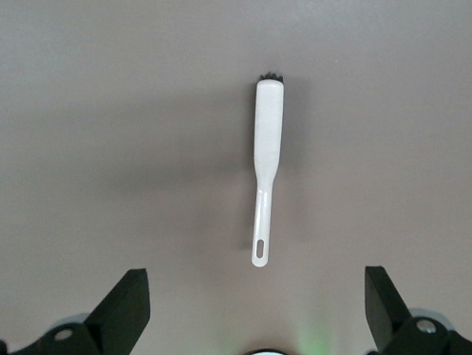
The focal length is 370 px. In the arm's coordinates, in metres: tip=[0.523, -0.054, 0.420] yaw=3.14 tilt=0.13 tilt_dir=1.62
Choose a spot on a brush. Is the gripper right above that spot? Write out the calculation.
Brush: at (268, 128)
Where the gripper would land: (269, 117)
Error right in the image ≈ -0.002 m
Error up in the image ≈ -0.017 m
Image right, in the arm's axes = (cos(yaw), sin(yaw)) = (cos(3.14), sin(3.14)) = (-1.000, 0.002)
Image up, in the arm's axes = (-sin(yaw), cos(yaw)) = (-0.002, -1.000)
Move = error right * image right + error up * image up = -0.002 * (-1.000, 0.002) + (-0.017) * (-0.002, -1.000) = (0.002, 0.017) m
Goal = tip + move = (0.523, -0.054) + (0.002, 0.017) = (0.525, -0.037) m
Distance to move = sqrt(0.002^2 + 0.017^2) = 0.017 m
Lined up (within 0.02 m)? 0.017 < 0.02, so yes
